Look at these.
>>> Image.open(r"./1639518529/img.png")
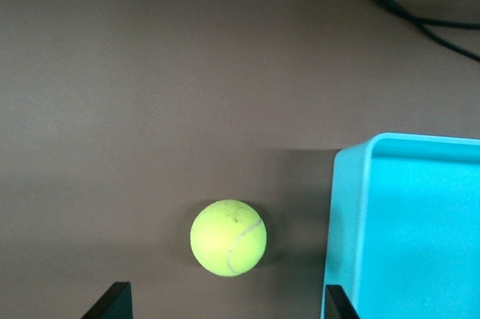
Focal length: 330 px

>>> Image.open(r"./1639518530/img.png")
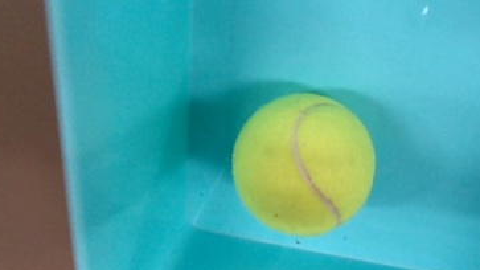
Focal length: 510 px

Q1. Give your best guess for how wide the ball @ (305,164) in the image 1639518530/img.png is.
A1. Approximately 0.06 m.

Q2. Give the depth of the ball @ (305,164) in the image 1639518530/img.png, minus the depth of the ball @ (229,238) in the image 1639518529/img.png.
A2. -0.06 m.

